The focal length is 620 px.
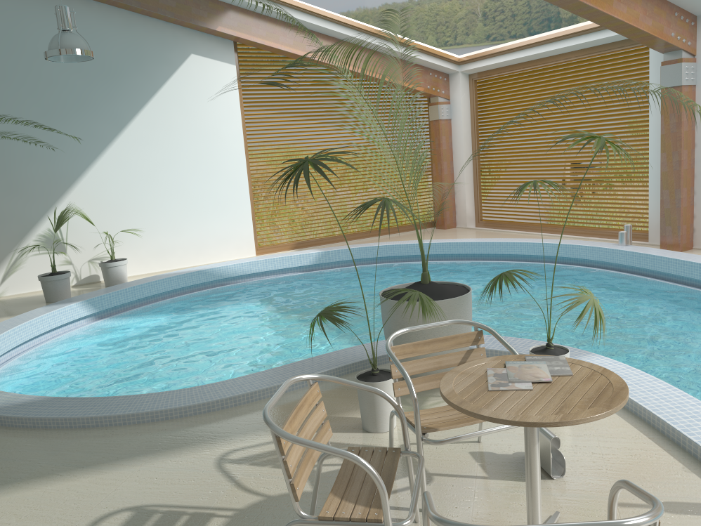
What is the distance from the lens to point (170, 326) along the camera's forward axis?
769cm

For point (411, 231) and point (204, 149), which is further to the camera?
point (411, 231)

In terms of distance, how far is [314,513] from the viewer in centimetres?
287

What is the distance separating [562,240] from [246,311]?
499cm

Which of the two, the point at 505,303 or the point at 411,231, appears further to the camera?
the point at 411,231

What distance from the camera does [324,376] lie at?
2.75 metres

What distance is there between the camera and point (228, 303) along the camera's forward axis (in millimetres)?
8677

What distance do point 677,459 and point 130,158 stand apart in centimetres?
873

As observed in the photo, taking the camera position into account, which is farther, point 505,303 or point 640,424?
point 505,303

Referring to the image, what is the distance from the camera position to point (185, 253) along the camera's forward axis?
10.3 m

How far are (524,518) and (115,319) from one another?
6741 mm

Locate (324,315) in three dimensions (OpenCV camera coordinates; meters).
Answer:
(-0.15, 0.31, 3.69)

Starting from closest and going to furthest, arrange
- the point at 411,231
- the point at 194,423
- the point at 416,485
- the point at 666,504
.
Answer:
1. the point at 416,485
2. the point at 666,504
3. the point at 194,423
4. the point at 411,231

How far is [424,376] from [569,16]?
600 inches

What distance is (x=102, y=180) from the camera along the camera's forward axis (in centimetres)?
956

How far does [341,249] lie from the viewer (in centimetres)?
1064

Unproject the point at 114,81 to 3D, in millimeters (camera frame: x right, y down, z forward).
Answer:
(-3598, -2769, 9493)

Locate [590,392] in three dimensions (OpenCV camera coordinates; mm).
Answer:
(884, 477, 2294)

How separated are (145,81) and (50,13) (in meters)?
1.55

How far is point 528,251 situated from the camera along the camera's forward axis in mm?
9823

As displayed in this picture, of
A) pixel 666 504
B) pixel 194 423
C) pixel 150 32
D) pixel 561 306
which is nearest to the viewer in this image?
pixel 666 504

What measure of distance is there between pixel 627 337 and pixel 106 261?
282 inches

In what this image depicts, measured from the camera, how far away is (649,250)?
832 cm
